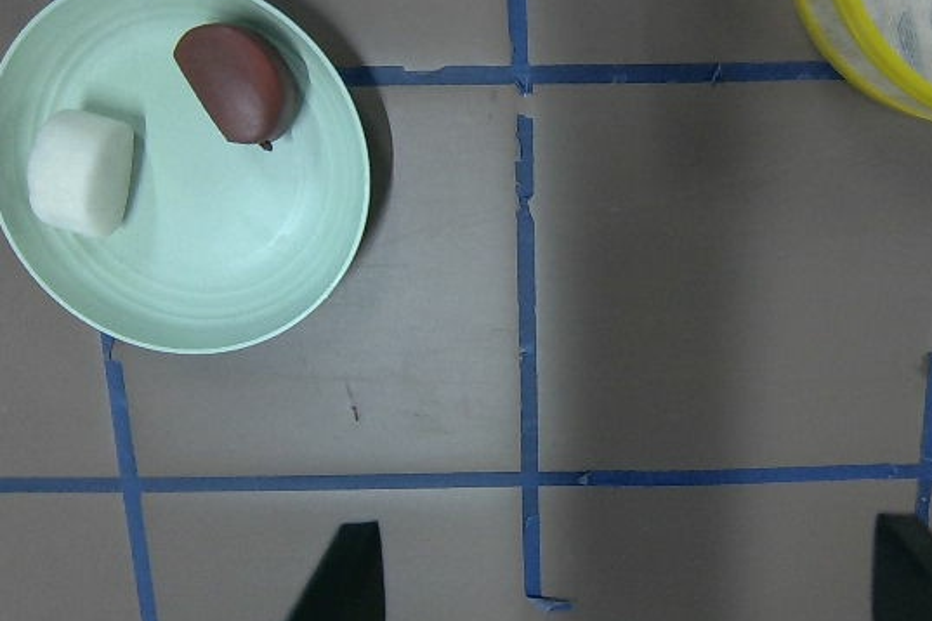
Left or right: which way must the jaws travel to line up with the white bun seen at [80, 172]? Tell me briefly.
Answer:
Left for the white bun seen at [80, 172].
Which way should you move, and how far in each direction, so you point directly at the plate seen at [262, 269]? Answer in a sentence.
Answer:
Move 181 mm left and 15 mm up to align with the plate.
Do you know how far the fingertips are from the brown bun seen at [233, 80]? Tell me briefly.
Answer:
Close to 322 mm.
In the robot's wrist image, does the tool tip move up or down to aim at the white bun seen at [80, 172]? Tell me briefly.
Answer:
Up, in its own frame.
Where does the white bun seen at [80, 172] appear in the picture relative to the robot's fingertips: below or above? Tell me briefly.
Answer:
In the picture, the white bun seen at [80, 172] is above the robot's fingertips.
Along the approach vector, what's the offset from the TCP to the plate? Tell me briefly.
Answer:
The plate: 292 mm.
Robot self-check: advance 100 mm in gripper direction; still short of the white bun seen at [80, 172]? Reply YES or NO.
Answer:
YES
